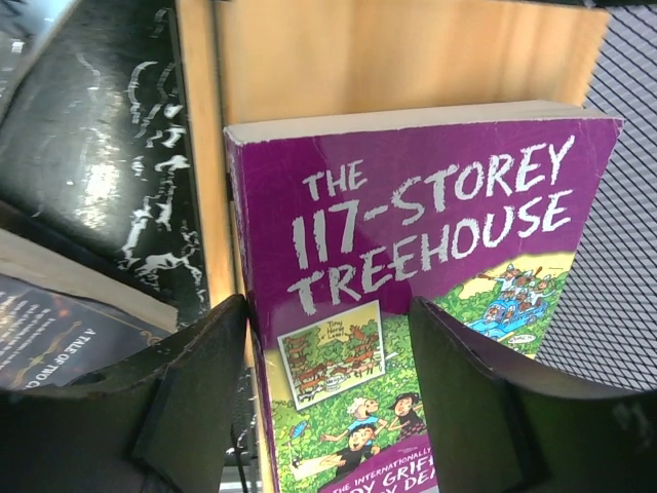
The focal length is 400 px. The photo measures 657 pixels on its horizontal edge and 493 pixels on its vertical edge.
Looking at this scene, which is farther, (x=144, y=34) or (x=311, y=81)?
(x=144, y=34)

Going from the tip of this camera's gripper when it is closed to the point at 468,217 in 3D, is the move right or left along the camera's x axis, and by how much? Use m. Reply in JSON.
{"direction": "right", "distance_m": 0.048}

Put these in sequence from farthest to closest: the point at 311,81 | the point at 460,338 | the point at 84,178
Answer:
the point at 84,178 > the point at 311,81 > the point at 460,338

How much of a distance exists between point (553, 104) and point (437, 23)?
5.8 cm

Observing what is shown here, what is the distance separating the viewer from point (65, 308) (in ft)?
0.819

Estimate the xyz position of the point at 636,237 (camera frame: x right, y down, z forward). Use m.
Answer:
(0.248, -0.011, 0.324)

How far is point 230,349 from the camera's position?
0.119 m

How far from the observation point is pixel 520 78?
0.155 meters

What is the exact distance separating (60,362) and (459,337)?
0.957ft

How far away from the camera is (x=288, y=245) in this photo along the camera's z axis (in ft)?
0.381

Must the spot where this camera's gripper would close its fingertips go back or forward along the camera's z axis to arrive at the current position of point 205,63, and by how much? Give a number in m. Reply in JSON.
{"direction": "forward", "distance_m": 0.097}

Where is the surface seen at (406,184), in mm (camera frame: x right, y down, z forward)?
(22, -20, 121)

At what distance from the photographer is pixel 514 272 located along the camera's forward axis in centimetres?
15.7

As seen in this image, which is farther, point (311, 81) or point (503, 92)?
point (503, 92)

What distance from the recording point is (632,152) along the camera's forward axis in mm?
341

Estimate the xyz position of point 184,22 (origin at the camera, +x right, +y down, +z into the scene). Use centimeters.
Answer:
(-8.8, -13.5, 23.5)

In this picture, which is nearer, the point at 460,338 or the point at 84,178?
the point at 460,338

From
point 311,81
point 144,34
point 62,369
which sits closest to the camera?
point 311,81

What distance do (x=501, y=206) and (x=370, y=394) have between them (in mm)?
87

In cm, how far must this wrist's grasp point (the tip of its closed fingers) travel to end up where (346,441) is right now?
6.3

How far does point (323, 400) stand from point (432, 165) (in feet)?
0.305

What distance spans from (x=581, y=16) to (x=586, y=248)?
0.259 metres

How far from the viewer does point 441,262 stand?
14.1 centimetres

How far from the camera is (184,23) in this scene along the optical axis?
9.25 inches

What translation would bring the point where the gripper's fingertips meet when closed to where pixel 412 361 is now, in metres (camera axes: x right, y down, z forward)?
(0.033, 0.024, 0.010)

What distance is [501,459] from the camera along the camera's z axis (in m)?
0.067

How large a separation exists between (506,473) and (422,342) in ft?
0.186
